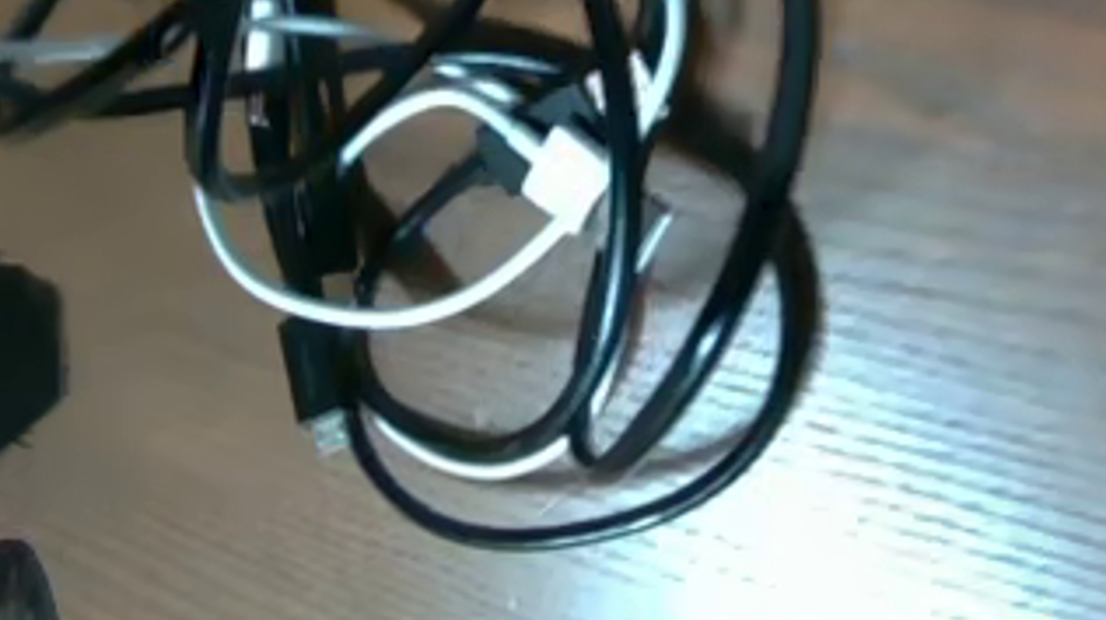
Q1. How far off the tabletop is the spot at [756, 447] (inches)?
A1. 0.0

